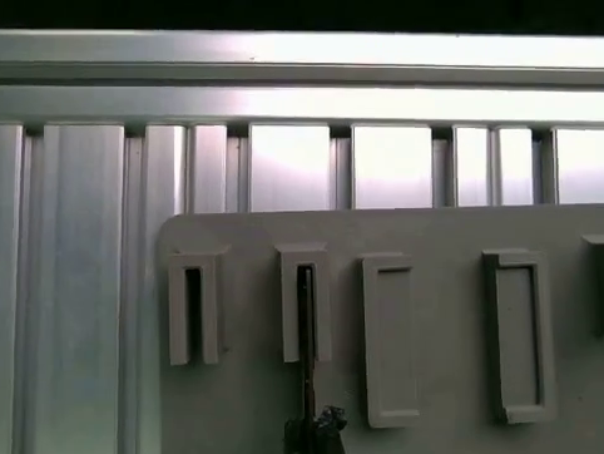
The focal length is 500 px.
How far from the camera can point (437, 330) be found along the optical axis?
0.184 metres

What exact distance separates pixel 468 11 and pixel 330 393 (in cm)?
98.1

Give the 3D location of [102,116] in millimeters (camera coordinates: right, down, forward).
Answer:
(-76, -42, 184)

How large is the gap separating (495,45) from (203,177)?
12.4cm

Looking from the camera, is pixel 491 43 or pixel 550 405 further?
pixel 491 43

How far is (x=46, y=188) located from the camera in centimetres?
18.2

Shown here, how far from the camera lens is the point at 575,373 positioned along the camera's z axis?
0.188 meters

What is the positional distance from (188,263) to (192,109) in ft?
0.204

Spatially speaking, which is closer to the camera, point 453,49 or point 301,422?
point 301,422

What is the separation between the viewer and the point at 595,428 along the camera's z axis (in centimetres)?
18.7

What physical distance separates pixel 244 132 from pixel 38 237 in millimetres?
88

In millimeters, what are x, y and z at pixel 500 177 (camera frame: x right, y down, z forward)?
(76, -19, 196)

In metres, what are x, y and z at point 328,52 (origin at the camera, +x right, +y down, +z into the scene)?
(0.010, -0.067, 0.191)

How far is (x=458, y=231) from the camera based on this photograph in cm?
18.7

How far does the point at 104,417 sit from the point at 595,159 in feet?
0.695

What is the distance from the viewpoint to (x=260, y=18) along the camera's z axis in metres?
0.947

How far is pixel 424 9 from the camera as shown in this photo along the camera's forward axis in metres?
0.973

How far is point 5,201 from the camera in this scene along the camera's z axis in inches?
7.09

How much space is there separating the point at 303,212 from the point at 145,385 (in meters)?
0.086

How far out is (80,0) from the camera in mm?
920
